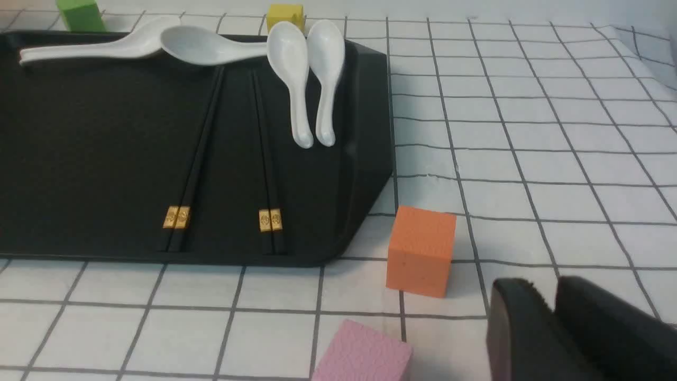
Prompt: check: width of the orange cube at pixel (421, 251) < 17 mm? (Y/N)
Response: N

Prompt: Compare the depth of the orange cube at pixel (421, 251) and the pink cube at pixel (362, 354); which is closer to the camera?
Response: pink cube

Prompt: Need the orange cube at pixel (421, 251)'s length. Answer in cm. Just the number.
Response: 4.7

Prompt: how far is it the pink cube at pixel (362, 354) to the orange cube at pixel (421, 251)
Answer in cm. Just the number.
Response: 6.4

